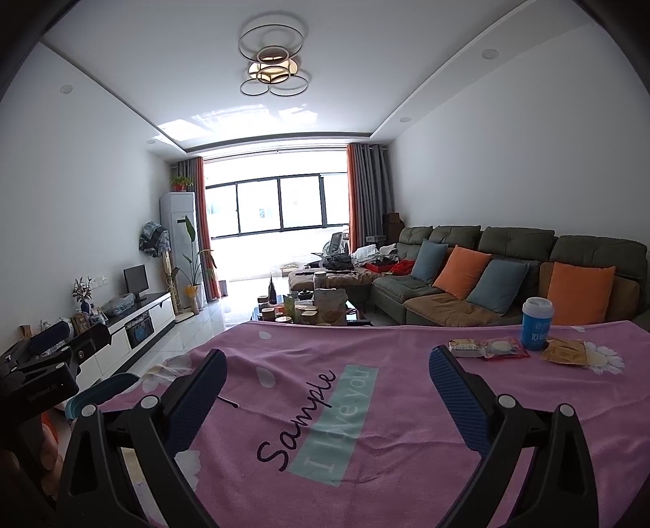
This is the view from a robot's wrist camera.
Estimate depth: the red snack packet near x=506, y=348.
Its depth is about 31.1 cm.
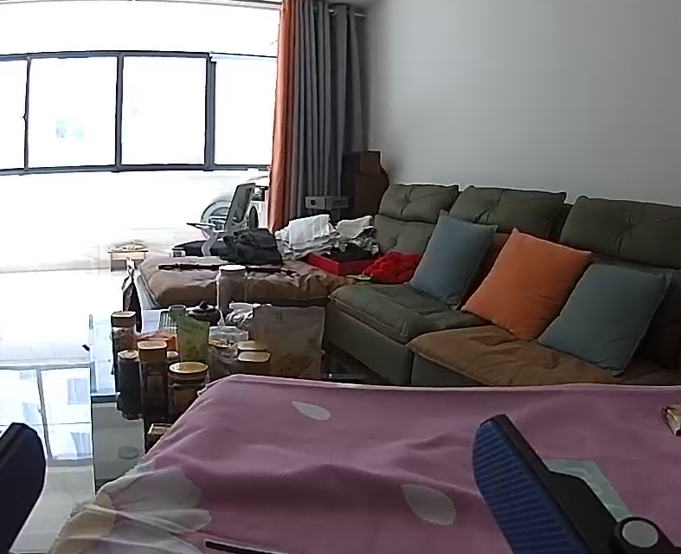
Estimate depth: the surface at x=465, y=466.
Its depth is about 36.4 cm.
